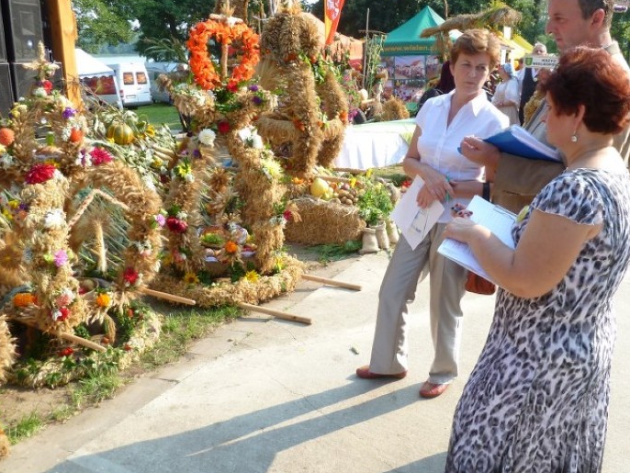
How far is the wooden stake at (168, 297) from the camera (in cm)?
413.7
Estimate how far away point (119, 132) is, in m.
4.926
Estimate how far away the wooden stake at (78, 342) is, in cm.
335.4
